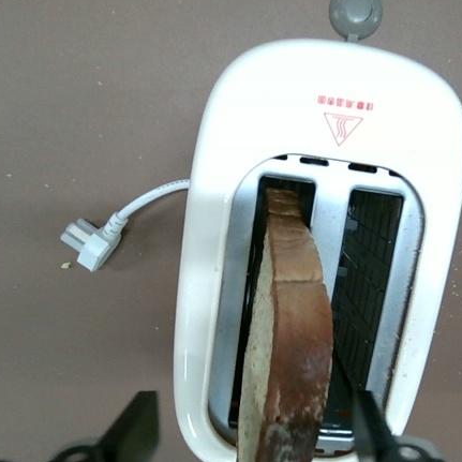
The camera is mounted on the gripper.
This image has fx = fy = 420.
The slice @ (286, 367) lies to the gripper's right.
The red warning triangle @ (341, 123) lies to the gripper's right.
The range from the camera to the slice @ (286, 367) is 12.2 cm.
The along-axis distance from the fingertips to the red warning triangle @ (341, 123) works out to 2.2 cm.
